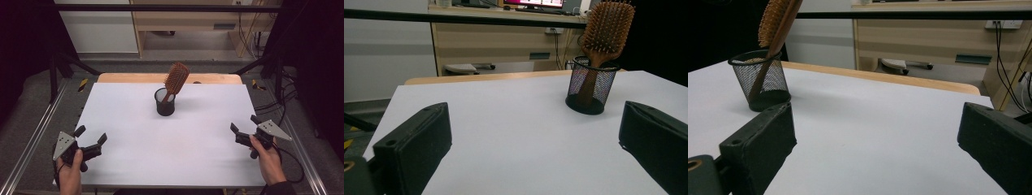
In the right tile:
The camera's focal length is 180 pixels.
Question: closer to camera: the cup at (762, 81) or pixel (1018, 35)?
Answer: the cup at (762, 81)

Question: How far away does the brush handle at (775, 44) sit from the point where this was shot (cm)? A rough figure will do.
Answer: 30 centimeters

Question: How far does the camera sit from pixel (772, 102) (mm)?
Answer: 339 millimeters

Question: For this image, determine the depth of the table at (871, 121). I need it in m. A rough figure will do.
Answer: 0.30 meters

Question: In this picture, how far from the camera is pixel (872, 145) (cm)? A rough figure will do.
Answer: 25 centimeters

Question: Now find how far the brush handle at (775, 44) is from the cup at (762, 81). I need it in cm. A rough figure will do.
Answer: 7 centimeters

